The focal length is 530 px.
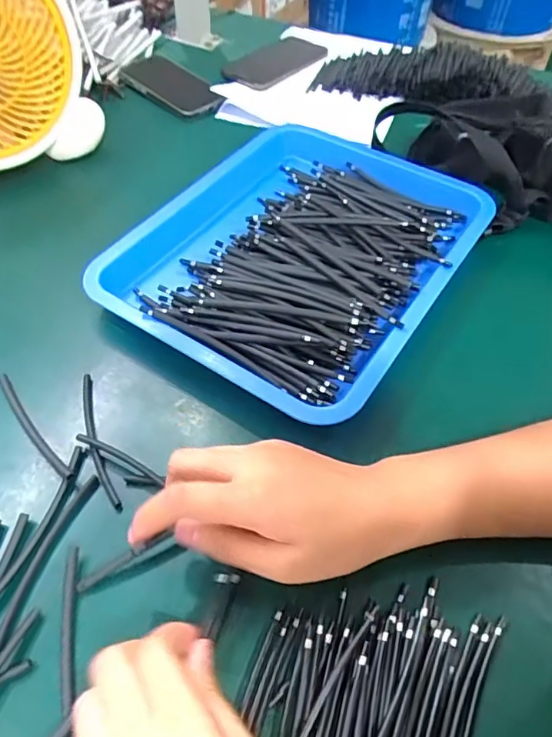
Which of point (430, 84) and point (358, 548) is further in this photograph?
point (430, 84)

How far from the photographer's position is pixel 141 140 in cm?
65.9

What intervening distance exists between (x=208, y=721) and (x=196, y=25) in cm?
85.8

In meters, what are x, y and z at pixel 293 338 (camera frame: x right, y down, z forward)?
(0.013, -0.023, 0.408)

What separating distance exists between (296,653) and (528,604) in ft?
0.48

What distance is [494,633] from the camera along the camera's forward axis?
31.1cm

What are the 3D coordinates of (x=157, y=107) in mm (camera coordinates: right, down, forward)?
(-147, -326, 661)

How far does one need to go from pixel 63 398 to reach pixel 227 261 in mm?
174

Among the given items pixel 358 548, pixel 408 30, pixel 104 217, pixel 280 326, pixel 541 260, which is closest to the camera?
pixel 358 548

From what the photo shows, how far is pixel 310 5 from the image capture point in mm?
1796

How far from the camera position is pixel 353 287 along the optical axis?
437mm

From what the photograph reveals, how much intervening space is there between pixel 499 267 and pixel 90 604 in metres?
0.49

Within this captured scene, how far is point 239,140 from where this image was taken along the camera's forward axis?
678 millimetres

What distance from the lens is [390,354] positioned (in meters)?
0.40

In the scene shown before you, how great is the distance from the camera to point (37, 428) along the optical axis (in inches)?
15.39

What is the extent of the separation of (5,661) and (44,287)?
1.138ft

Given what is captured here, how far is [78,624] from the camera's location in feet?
1.02

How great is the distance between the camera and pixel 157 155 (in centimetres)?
67.1

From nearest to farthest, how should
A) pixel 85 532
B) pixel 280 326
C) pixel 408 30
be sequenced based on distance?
pixel 85 532, pixel 280 326, pixel 408 30

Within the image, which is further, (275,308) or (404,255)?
(404,255)

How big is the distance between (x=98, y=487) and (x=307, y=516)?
16.1cm

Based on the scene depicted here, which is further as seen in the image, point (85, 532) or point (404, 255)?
point (404, 255)

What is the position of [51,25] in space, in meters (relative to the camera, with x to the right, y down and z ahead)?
(-0.217, -0.333, 0.513)
